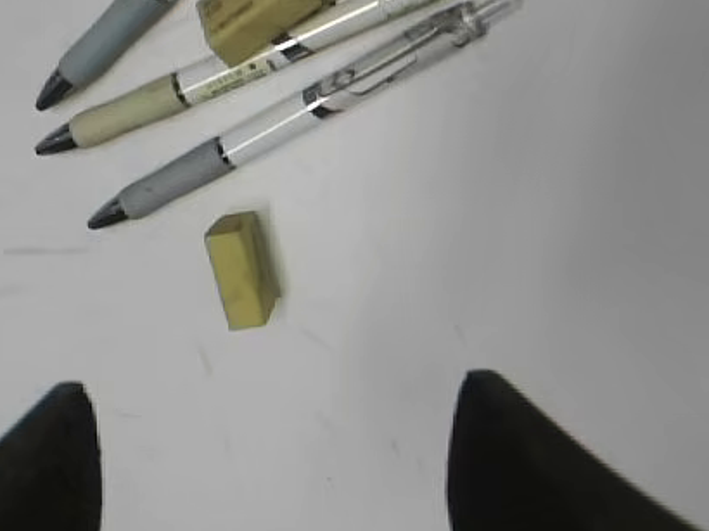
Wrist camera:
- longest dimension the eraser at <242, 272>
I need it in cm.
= 3.6
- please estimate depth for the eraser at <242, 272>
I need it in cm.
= 25.6
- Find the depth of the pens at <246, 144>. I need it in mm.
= 259
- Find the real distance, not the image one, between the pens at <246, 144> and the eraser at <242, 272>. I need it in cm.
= 3.9
